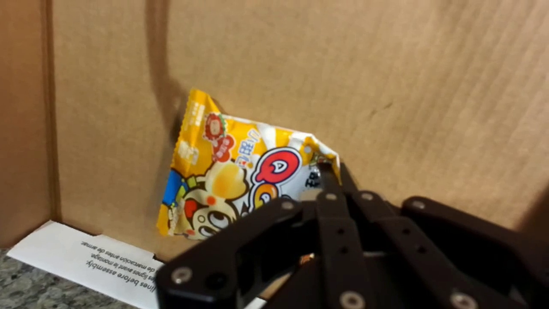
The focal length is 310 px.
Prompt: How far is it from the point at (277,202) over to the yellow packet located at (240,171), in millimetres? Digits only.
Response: 51

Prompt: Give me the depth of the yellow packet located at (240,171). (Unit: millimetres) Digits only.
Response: 167

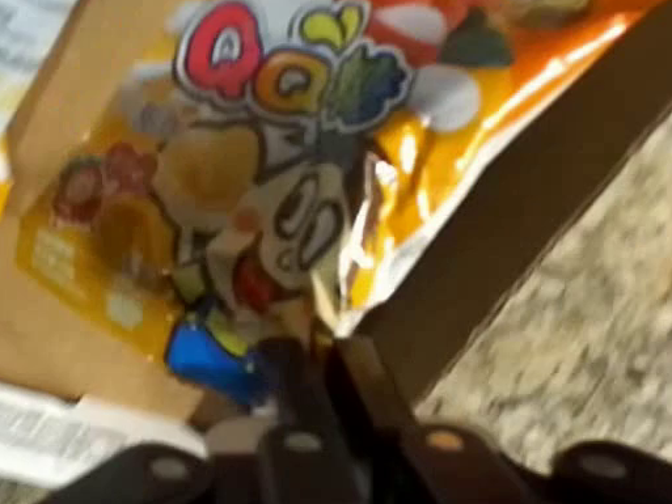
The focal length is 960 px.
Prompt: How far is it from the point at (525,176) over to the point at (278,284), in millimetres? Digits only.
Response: 121

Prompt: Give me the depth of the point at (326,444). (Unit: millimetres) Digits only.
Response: 126

